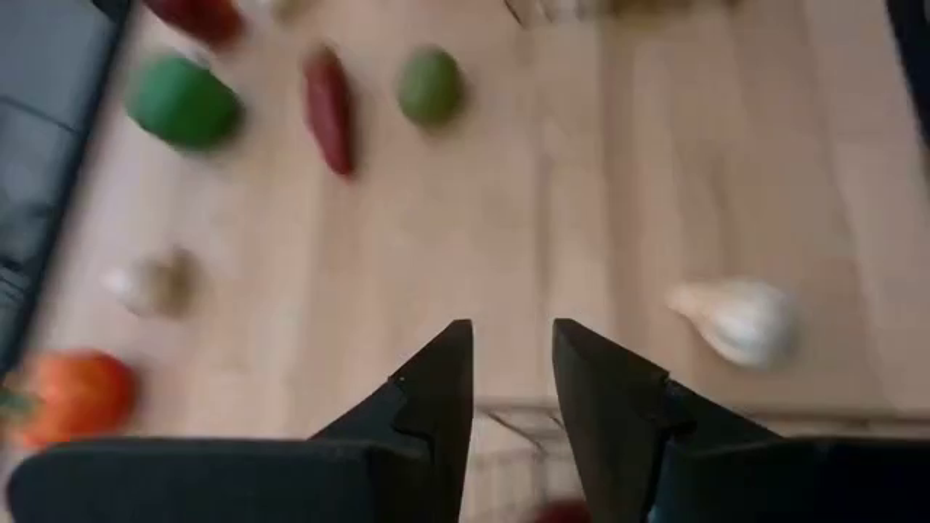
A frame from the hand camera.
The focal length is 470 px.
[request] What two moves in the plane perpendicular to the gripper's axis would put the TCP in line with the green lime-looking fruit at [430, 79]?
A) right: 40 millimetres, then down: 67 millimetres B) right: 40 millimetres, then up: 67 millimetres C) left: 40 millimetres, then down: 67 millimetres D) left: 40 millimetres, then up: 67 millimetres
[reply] D) left: 40 millimetres, then up: 67 millimetres
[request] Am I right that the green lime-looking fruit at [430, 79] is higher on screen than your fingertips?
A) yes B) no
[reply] A) yes
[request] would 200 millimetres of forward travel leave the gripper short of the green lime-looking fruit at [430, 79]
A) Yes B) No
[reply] A) Yes
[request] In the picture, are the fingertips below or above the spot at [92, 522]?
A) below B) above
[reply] B) above
